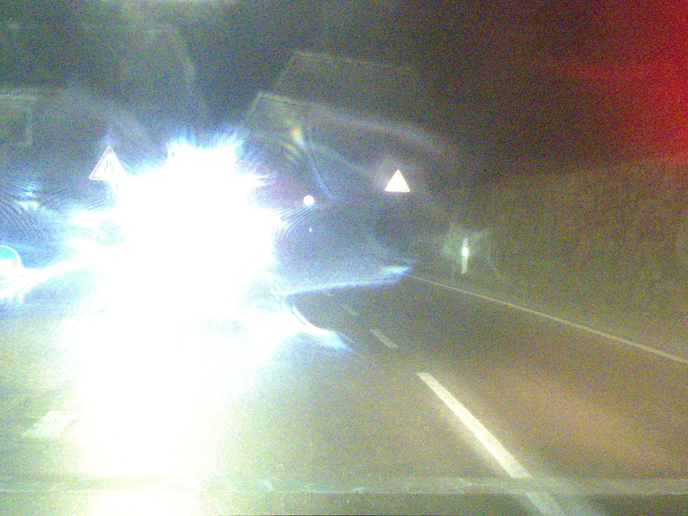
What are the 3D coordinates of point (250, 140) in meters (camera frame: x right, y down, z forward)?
(-2.01, -2.52, 31.75)

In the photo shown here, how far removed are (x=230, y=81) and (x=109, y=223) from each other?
401 centimetres

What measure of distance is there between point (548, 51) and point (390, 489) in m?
38.0

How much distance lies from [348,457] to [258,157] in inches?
902

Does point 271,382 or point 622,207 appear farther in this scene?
point 622,207

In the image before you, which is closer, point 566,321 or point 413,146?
point 566,321

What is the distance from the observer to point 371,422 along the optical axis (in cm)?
1160

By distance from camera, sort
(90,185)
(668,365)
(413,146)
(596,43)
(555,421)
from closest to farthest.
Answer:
1. (555,421)
2. (668,365)
3. (90,185)
4. (596,43)
5. (413,146)

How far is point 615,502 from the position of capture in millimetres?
8278

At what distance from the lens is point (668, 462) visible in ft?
31.5

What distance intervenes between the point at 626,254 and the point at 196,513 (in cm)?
1801

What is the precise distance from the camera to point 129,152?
104 feet

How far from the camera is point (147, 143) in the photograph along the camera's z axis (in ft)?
104

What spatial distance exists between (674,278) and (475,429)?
38.4 feet

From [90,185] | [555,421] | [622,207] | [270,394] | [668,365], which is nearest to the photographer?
[555,421]

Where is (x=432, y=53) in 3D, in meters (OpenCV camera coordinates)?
(3.00, -6.88, 50.04)

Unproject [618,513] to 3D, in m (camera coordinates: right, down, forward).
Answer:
(1.49, 1.38, 8.03)

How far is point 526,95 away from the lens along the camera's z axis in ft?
159

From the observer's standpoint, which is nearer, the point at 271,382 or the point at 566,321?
the point at 271,382

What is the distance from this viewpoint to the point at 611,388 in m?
14.0

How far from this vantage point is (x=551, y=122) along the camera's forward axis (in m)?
46.0

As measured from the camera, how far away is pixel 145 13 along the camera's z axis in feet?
103

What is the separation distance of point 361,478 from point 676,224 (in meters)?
14.8
